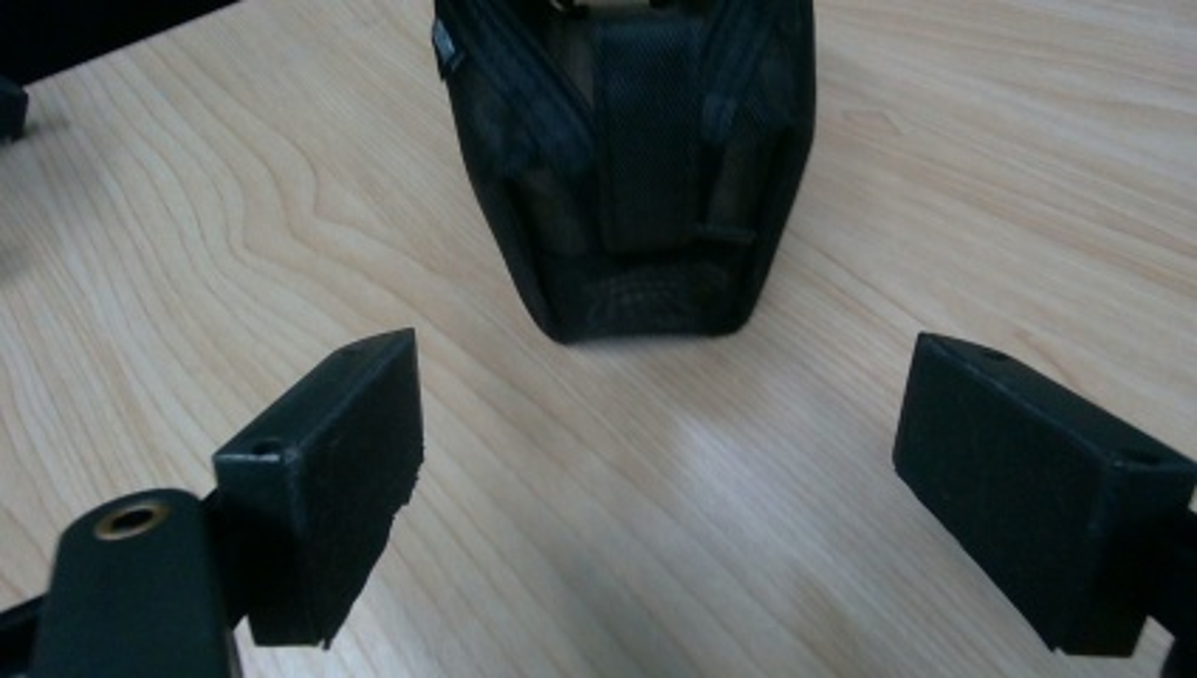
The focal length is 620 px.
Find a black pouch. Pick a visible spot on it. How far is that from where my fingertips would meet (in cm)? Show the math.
Where the fingertips would meet: at (646, 374), depth ≈ 11.2 cm
Black pouch: at (630, 170), depth ≈ 11.8 cm
Forward = object depth − fingertip depth = 11.8 − 11.2 = 0.6 cm
Right of the fingertips ≈ -0.2 cm
Down from the fingertips ≈ -3.9 cm
Total distance = √(forward² + right² + down²) = √(0.6² + (-0.2)² + (-3.9)²) = 4.0 cm
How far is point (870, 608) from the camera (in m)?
0.121
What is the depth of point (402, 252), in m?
0.196
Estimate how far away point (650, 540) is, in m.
0.133
